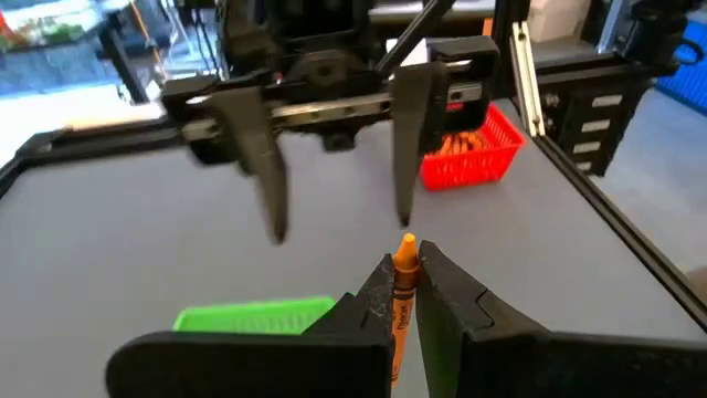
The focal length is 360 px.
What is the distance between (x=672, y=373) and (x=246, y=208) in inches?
16.31

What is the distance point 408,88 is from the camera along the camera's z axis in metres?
0.171

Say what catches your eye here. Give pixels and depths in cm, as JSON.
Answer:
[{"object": "orange crayon", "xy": [402, 284], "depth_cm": 8.8}]

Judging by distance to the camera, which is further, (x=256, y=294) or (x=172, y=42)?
(x=172, y=42)

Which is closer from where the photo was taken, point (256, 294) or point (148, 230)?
point (256, 294)

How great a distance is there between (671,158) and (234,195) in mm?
1970

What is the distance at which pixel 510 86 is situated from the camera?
519mm

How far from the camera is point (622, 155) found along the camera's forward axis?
5.435 feet

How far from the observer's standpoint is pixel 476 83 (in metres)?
0.192

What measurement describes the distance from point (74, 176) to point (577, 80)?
748 millimetres

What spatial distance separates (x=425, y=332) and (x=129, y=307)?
34.7 centimetres

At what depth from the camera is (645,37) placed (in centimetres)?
52.4

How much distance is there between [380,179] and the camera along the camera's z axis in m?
0.432

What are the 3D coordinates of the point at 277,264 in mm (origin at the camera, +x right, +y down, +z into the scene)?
(-78, 61, 351)

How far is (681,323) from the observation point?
27.3 cm

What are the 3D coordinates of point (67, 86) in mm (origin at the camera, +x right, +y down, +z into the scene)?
(-2353, -944, 2880)

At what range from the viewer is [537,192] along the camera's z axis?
39.2 centimetres

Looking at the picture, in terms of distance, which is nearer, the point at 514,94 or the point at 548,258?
the point at 548,258
